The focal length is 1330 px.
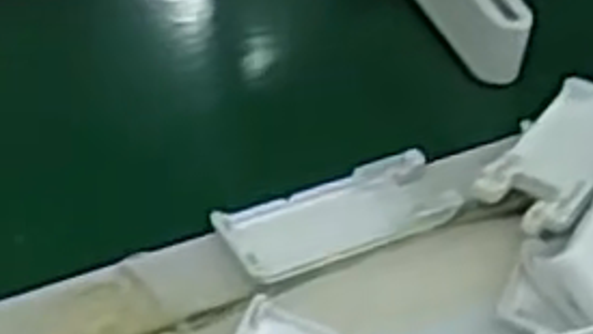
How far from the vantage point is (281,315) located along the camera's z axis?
52.3cm

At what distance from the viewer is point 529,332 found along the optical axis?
0.529 meters

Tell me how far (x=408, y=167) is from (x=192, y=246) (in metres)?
0.105

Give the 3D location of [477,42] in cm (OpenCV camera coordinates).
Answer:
(8.7, -6.1, 66.2)

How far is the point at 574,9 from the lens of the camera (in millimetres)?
1707

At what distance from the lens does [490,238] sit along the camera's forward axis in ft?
1.903

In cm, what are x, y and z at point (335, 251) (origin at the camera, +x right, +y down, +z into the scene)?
(1.6, 3.5, 56.6)

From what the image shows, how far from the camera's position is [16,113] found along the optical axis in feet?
3.774

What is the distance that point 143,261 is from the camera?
0.557 metres

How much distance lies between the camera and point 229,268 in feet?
1.815

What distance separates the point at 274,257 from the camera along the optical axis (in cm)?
55.4

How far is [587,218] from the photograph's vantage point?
54.1 cm

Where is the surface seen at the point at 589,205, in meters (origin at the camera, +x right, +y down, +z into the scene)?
(0.115, 0.015, 0.545)
